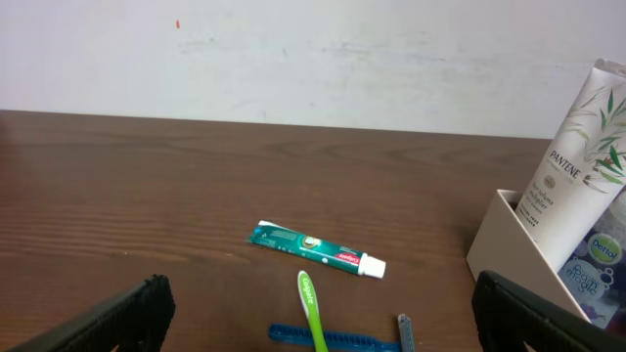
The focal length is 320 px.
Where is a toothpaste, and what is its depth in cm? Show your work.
Position in the image: (272, 236)
Edge pixels: (254, 230), (383, 269)
Span in the image = √((383 − 254)² + (269 − 230)²) = 135 px
Physical span ≈ 14.0 cm
Depth = focal length × physical span ÷ span in the image = 320 × 14.0 ÷ 135 = 33.2 cm
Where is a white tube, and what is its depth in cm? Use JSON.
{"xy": [579, 179], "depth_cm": 22.1}
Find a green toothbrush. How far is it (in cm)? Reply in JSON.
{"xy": [305, 285], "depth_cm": 27.8}
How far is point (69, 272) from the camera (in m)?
0.291
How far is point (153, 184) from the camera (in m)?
0.418
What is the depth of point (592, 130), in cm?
21.6
